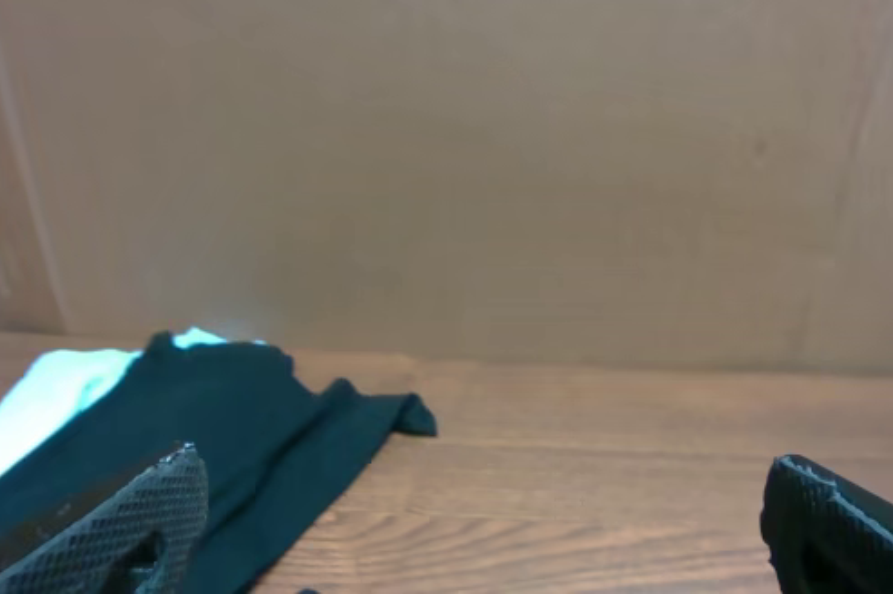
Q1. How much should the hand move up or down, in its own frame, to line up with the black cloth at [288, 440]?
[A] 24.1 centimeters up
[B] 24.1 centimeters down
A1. [B]

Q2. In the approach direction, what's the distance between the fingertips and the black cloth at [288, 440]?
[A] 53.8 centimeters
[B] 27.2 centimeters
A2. [B]

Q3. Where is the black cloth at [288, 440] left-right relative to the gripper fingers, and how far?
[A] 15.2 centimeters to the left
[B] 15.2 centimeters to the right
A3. [A]

